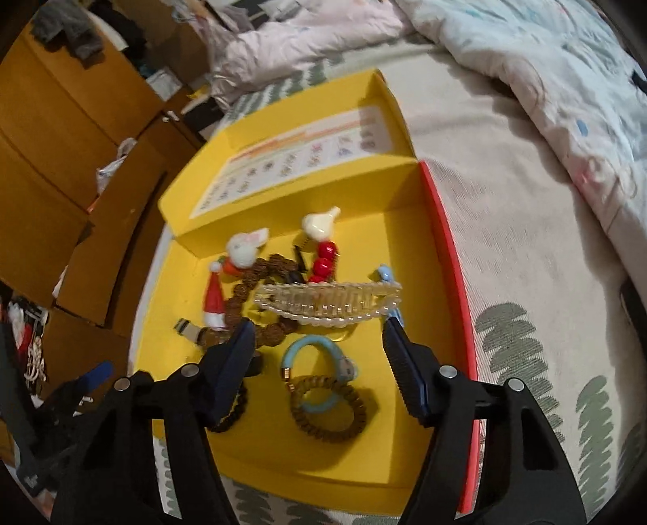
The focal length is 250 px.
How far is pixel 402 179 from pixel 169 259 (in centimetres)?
30.5

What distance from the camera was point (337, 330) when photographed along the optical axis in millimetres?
199

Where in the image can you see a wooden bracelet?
(328, 412)

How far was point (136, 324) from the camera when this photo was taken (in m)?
0.367

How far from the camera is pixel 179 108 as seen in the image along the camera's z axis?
122.9 centimetres

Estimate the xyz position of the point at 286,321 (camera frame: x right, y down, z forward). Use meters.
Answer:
(-0.028, 0.052, 0.207)

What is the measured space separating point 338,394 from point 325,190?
0.586 ft

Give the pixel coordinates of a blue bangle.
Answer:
(316,351)

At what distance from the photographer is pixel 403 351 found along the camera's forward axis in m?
0.088

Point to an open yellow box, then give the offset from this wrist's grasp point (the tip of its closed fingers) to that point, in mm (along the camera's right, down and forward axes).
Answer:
[409,210], offset (88, -85, 106)

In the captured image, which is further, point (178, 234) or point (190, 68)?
point (190, 68)

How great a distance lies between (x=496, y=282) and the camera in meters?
0.166

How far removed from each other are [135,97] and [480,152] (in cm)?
158.8

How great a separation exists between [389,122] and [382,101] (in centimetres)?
10.0

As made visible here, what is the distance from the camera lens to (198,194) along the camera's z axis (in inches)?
14.25

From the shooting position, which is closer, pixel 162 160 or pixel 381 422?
pixel 381 422

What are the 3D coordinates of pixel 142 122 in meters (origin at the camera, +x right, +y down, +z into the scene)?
(-0.982, -0.764, 0.978)

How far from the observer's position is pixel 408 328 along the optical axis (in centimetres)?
17.6

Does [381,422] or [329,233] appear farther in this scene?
[329,233]

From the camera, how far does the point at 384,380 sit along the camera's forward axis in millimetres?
163
